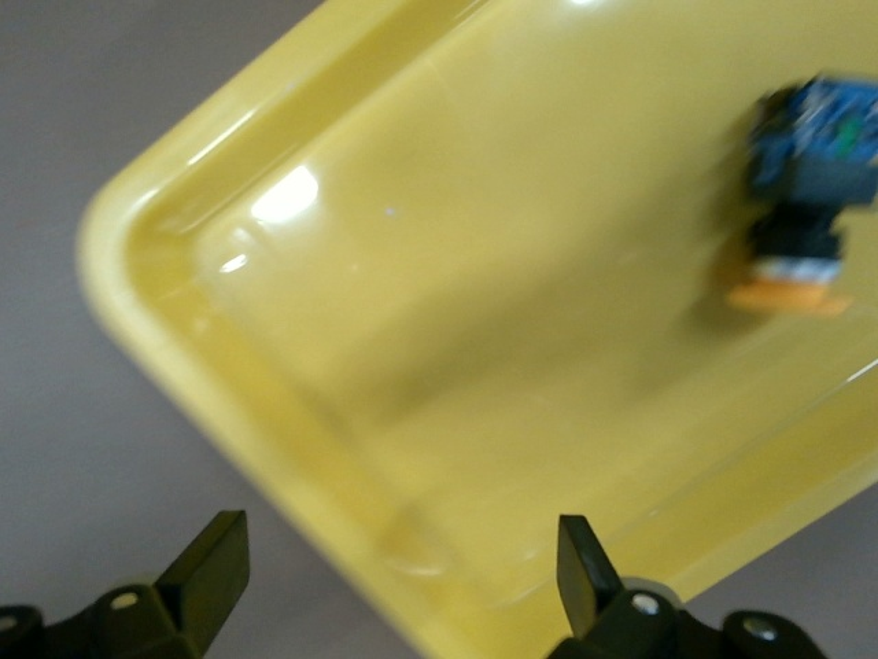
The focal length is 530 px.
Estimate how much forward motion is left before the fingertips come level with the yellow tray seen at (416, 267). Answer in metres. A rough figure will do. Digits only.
0.06
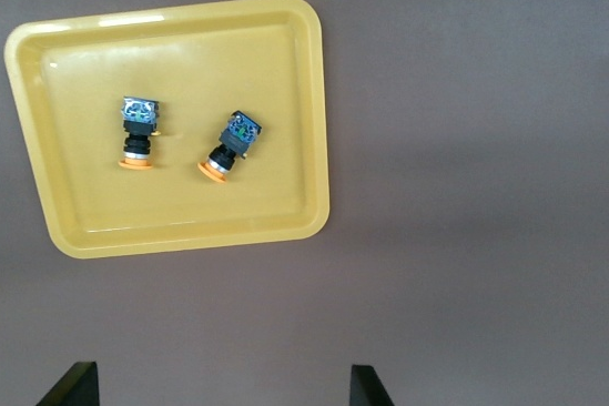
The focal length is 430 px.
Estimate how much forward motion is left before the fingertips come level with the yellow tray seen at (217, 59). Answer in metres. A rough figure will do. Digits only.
0.34
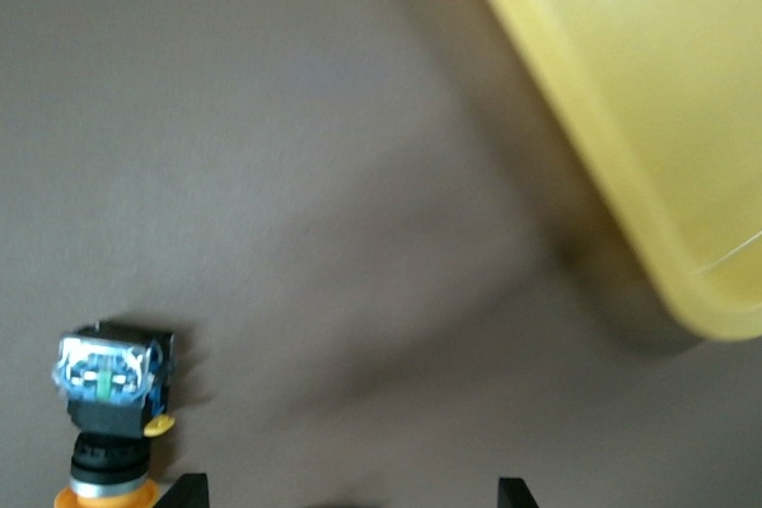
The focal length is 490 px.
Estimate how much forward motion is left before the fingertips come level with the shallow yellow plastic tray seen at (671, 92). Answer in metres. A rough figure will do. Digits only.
0.06
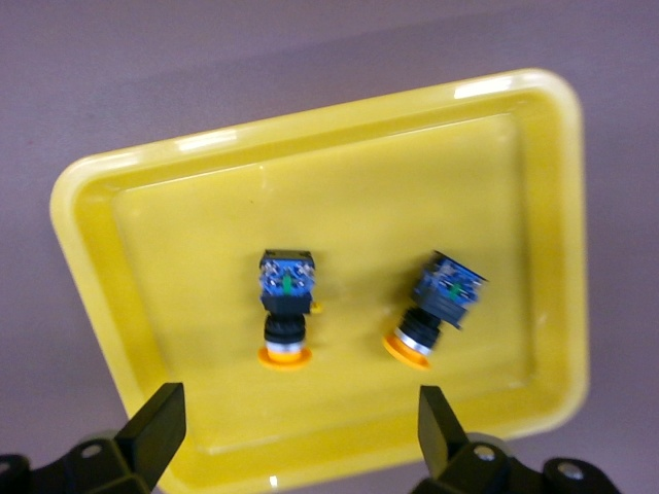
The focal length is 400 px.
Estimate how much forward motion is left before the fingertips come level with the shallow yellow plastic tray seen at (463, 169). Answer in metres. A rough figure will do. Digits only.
0.13
